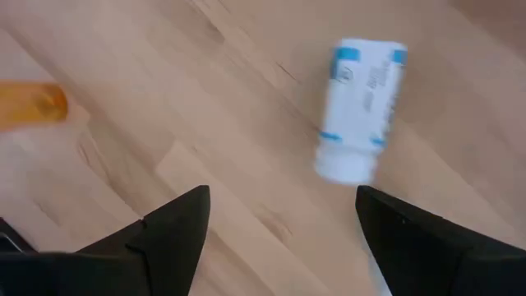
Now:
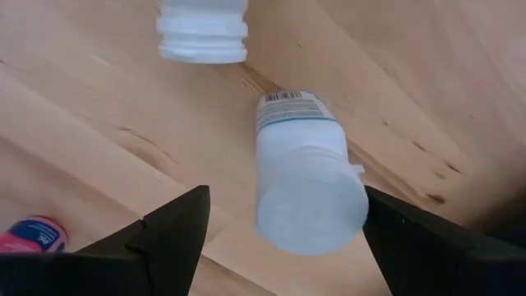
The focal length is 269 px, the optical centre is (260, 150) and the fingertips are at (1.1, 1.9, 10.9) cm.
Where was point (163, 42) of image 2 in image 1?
[317, 162]
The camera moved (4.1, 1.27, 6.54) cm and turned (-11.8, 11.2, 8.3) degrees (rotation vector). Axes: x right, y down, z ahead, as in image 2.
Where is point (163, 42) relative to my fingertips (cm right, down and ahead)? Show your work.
In image 1: (317, 162)
Lens distortion: small
With the camera's turn undone = (317, 162) rotated by (11.8, -11.2, -8.3) degrees = (261, 102)
Disparity in x = 261 - 163 = 98 px
Pixels from centre = 261 - 260 = 1 px
Depth = (focal length × move right - pixels from centre × move ahead) / disparity = (269 × 4.1 - 1 × 6.54) / 98 = (1102.9 - 6.54) / 98 = 1096.36 / 98 = 11.2 cm
Right of the camera = (x - centre x) × depth / focal length = (163 - 260) × 11.2 / 269 = -4.0 cm
Down from the camera = (y - centre y) × depth / focal length = (42 - 150) × 11.2 / 269 = -4.5 cm
From the fingertips = (right, down, depth) - fingertips = (-4.0, -4.5, 11.2) - (1.1, 1.9, 10.9) = (-5.1, -6.4, 0.3) cm
Would closing now pinch that exact spot? no
